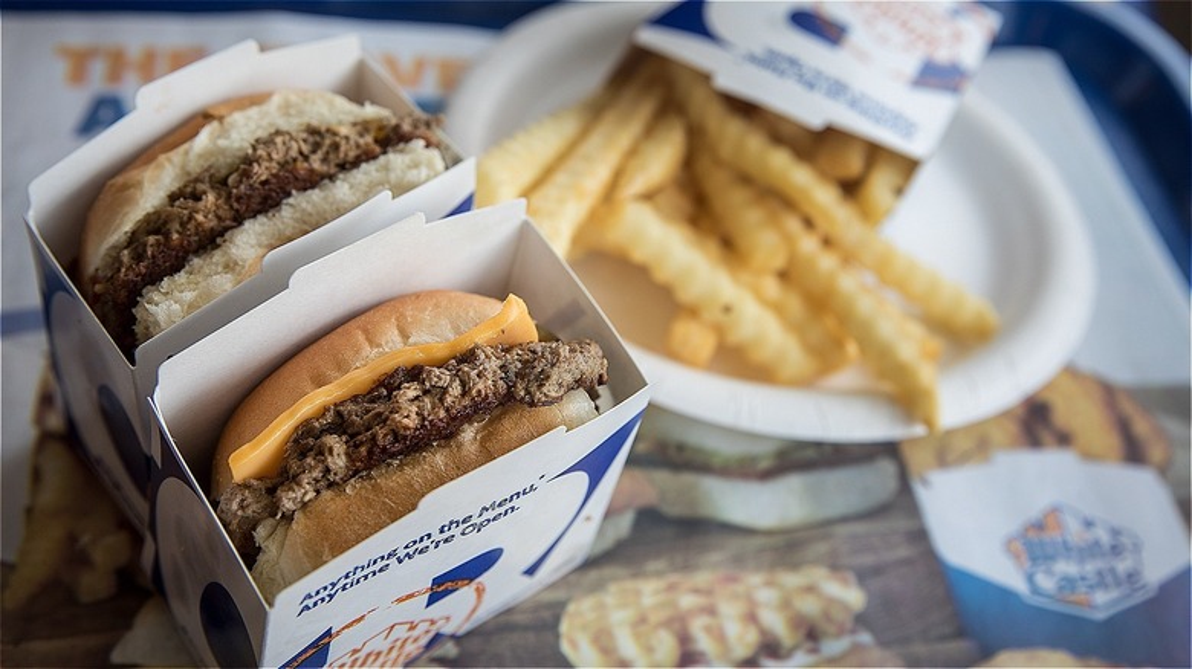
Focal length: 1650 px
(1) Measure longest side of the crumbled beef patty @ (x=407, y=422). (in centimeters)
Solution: 6.5 cm
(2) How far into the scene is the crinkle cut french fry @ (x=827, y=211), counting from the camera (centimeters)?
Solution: 35.9 cm
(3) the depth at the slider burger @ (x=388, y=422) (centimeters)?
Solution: 26.0 cm
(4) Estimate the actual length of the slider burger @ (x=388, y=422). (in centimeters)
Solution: 6.5 cm
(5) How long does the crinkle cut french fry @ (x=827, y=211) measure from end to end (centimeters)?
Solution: 9.2 cm
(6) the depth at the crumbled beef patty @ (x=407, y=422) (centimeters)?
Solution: 25.9 cm
